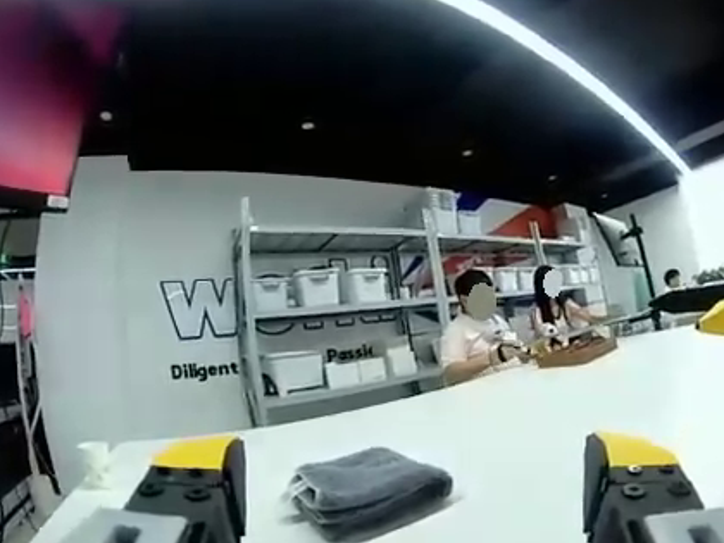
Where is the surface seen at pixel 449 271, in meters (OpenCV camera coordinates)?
(0.918, -0.002, 3.773)

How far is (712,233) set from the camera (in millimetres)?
3530

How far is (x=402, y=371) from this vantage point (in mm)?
2890

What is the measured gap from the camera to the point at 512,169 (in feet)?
13.133

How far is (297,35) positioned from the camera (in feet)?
6.702

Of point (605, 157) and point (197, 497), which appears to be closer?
point (197, 497)

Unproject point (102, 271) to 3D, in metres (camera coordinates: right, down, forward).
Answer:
(-1.929, -0.015, 2.180)

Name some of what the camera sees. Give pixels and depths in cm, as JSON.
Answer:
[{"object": "long white table", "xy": [542, 436], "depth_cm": 55.8}, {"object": "metal shelving rack", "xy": [352, 307], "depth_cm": 249.4}]

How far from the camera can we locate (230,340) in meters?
2.713

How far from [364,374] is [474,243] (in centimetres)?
173.4

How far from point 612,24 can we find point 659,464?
3.365 m

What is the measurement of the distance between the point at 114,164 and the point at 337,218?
213.2 centimetres

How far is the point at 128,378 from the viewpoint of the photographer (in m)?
2.251

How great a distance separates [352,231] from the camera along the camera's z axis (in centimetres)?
279.2

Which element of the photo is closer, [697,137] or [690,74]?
[690,74]

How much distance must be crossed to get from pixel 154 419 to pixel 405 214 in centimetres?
298.3

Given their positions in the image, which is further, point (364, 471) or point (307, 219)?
point (307, 219)

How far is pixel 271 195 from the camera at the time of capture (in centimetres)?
320.0
